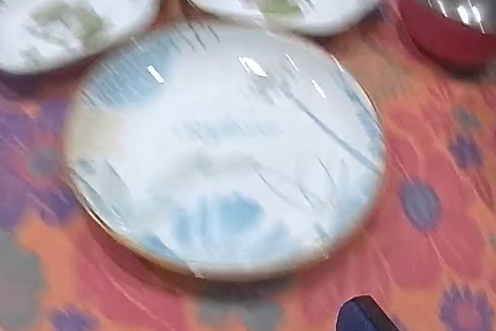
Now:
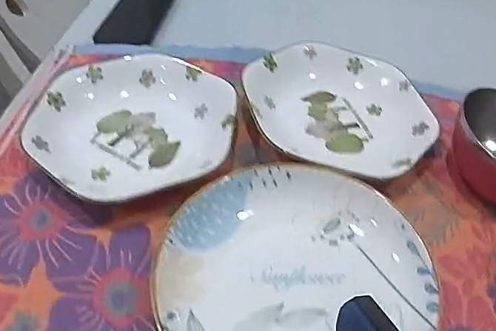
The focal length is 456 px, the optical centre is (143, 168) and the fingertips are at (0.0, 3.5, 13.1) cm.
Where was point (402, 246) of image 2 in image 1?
[341, 95]
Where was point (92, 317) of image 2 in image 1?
[15, 184]
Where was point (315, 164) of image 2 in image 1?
[244, 24]
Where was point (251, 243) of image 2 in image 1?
[176, 100]
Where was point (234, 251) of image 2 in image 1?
[158, 108]
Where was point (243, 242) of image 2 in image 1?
[167, 99]
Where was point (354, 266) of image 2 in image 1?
[290, 118]
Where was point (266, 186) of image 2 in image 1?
[191, 46]
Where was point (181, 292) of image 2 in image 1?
[98, 147]
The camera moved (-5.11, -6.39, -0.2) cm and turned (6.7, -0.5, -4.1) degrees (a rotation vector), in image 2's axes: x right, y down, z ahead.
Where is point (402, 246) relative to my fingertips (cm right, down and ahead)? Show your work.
Same point in image 1: (341, 95)
Lens distortion: too large to triangulate
Depth by eye ≈ 29.4 cm
Right of the camera ≈ 19.2 cm
Down from the camera ≈ 5.8 cm
From the fingertips = (right, down, depth) − fingertips = (19.2, 5.8, 29.4) − (0.0, 3.5, 13.1) = (19.2, 2.3, 16.3) cm
If I closed now, would that point be between the fingertips? no
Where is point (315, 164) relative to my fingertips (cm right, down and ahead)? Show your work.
Same point in image 1: (244, 24)
Lens distortion: too large to triangulate
Depth by eye ≈ 34.1 cm
Right of the camera ≈ 13.6 cm
Down from the camera ≈ -0.3 cm
From the fingertips = (right, down, depth) − fingertips = (13.6, -0.3, 34.1) − (0.0, 3.5, 13.1) = (13.6, -3.8, 21.0) cm
If I closed now, would that point be between the fingertips? no
